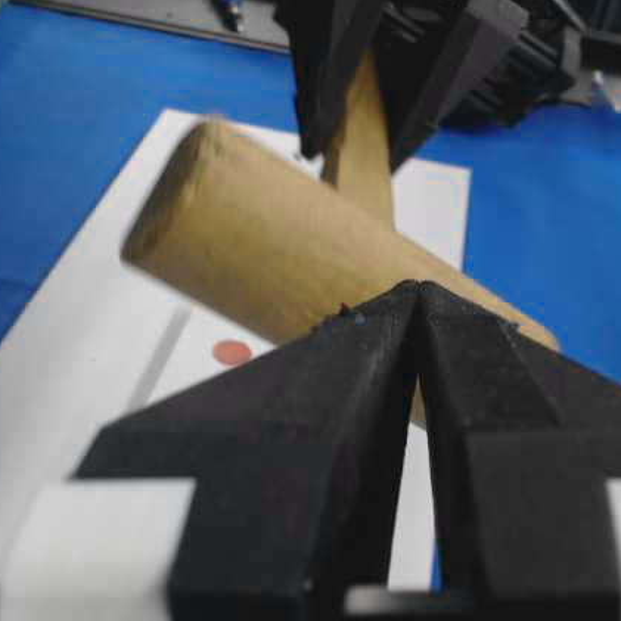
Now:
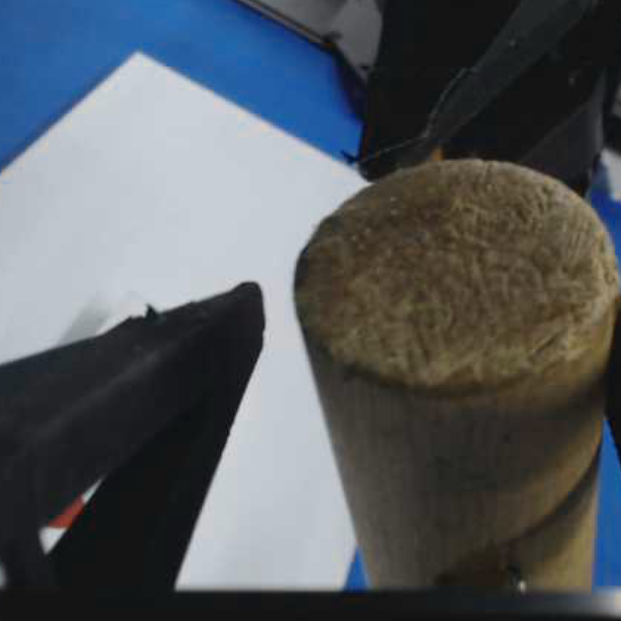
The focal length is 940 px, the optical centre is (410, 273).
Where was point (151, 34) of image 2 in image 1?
[172, 91]
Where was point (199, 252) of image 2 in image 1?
hidden
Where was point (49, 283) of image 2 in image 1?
[142, 298]
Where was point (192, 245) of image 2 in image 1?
hidden
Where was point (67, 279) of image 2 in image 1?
[155, 292]
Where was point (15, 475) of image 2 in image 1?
on the gripper
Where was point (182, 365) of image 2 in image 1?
on the gripper
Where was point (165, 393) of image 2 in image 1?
on the gripper
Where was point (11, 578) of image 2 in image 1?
on the gripper
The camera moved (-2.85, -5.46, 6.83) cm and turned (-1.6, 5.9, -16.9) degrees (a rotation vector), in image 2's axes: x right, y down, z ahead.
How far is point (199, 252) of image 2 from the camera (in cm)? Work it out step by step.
Same point in image 1: hidden, so can't triangulate
Depth by eye: about 48.0 cm
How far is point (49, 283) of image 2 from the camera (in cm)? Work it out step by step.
Same point in image 1: (142, 298)
Lens distortion: small
Corrected for the turn = (142, 298) rotated by (1.6, -5.9, 16.9) degrees = (43, 176)
Disparity in y = 176 - 283 = -107 px
Pixels from centre = 176 - 273 = -97 px
Depth = (focal length * move down - pixels from centre * move ahead) / disparity = (940 * (-5.46) - (-97) * 6.83) / (-107) = (-5132.4 - (-662.51)) / (-107) = -4469.89 / (-107) = 41.8 cm
